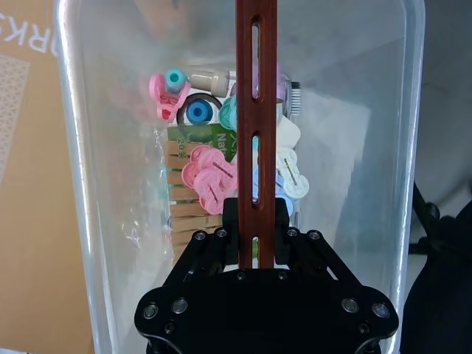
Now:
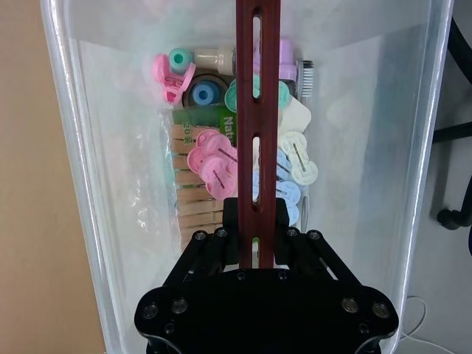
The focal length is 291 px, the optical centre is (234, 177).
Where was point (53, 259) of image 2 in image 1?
[76, 271]
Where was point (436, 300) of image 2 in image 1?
out of view
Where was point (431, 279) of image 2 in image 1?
out of view
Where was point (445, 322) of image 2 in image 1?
out of view
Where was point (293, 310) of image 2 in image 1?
on the gripper
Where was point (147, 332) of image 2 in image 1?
on the gripper
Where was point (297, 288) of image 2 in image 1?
on the gripper
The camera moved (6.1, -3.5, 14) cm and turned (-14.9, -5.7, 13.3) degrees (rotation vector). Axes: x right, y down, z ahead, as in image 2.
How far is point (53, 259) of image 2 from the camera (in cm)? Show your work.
Same point in image 1: (76, 271)
Lens distortion: small
With the camera's turn undone = (76, 271) rotated by (14.9, 5.7, -13.3) degrees = (134, 217)
Parallax in x = 134 − 53 = 81 px
Pixels from centre = 134 − 234 = -100 px
Depth = (focal length × move right − pixels from centre × move ahead) / parallax = (291 × 6.1 − (-100) × 14) / 81 = (1775.1 − (-1400)) / 81 = 3175.1 / 81 = 39.2 cm
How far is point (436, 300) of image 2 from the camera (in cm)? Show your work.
Same point in image 1: out of view, so can't triangulate
Depth by eye ≈ 107.7 cm
